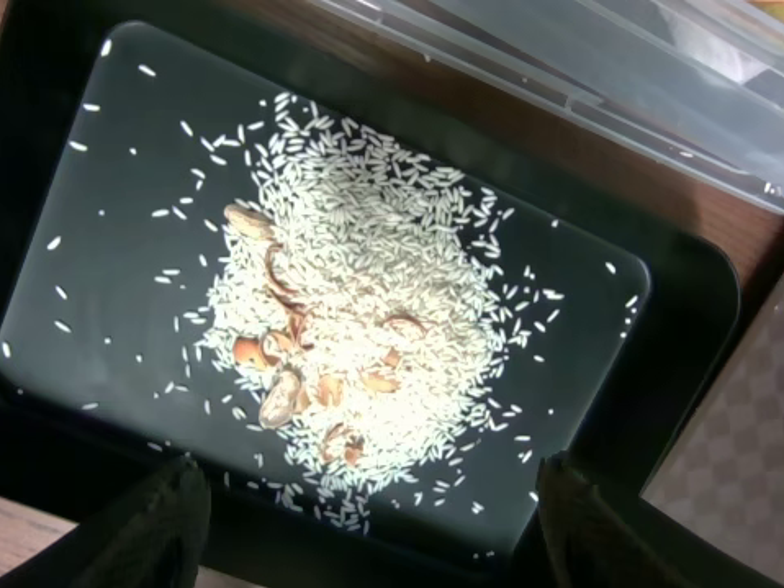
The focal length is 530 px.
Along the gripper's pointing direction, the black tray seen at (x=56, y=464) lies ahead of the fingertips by 8.9 centimetres.
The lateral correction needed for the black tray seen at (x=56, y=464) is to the left.
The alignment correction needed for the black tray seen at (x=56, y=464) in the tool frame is 12.4 centimetres to the left and 8.2 centimetres down.
